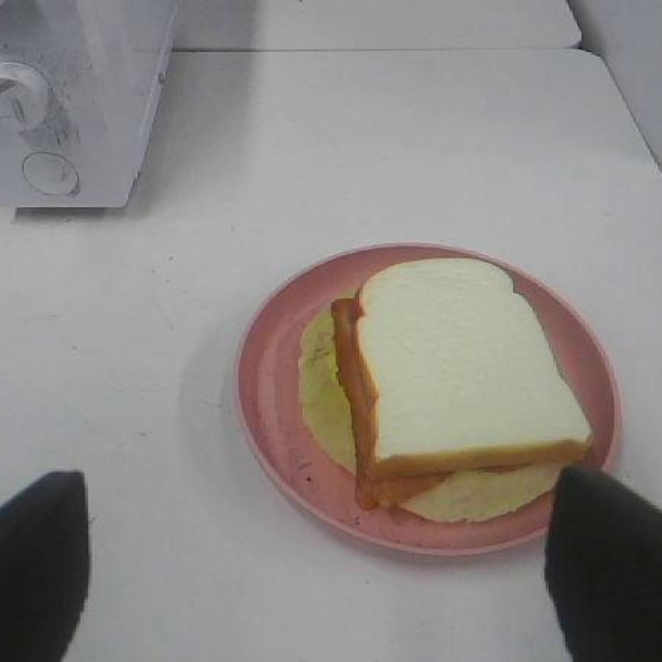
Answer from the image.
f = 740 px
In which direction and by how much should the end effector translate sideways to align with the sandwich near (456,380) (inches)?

Right: 3.0 in

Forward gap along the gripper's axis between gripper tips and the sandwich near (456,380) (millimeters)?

About 242 mm

